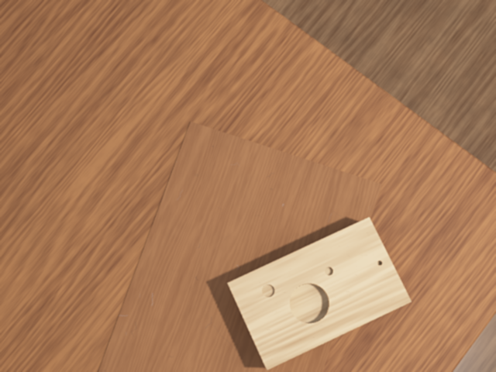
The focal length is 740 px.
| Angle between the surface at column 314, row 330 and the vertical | 90 deg |
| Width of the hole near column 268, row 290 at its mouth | 1.3 centimetres |
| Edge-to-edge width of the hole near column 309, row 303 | 4.0 centimetres |
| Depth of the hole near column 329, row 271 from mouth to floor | 0.6 centimetres |
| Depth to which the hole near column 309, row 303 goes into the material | 1.4 centimetres |
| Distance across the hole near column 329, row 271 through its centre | 0.9 centimetres |
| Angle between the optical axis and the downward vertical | 11 deg |
